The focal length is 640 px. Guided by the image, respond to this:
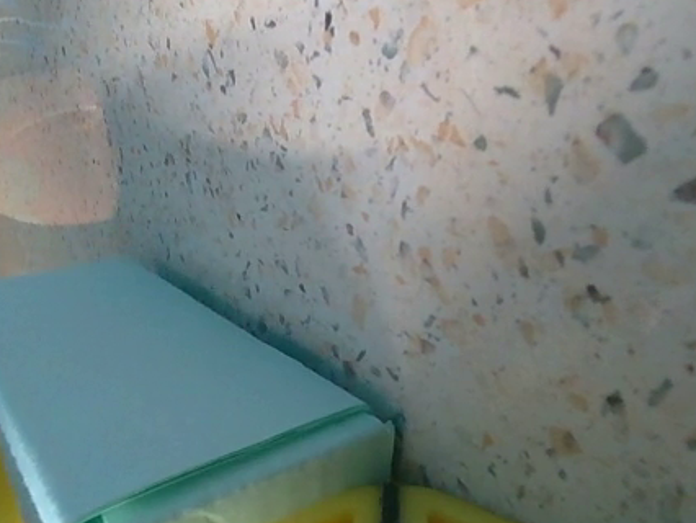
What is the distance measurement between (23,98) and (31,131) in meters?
0.01

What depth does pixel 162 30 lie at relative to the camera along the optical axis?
0.13 m

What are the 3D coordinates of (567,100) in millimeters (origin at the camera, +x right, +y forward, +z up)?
(20, 57, 14)

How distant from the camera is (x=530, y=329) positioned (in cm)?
6.7

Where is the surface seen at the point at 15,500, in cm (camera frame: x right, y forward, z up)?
(-8.9, 17.3, -6.4)

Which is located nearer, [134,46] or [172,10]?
[172,10]

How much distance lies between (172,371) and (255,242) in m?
0.03

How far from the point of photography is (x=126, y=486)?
0.08 meters

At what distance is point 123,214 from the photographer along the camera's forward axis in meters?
0.18

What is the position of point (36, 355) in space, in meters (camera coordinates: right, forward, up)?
(-0.054, 0.112, -0.016)

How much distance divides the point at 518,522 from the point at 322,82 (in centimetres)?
6.2

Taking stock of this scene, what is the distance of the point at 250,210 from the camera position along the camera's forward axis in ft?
0.38

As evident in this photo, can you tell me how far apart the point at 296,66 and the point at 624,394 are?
0.06 m

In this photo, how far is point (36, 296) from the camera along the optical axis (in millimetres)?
139

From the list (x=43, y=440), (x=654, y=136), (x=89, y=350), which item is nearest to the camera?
(x=654, y=136)

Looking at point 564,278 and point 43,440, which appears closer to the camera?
point 564,278

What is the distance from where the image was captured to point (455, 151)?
70 millimetres

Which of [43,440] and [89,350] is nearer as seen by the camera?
[43,440]

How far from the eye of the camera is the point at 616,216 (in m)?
0.06

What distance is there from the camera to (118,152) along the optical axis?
175 mm

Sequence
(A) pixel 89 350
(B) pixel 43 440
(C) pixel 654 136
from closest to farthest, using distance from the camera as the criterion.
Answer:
(C) pixel 654 136, (B) pixel 43 440, (A) pixel 89 350
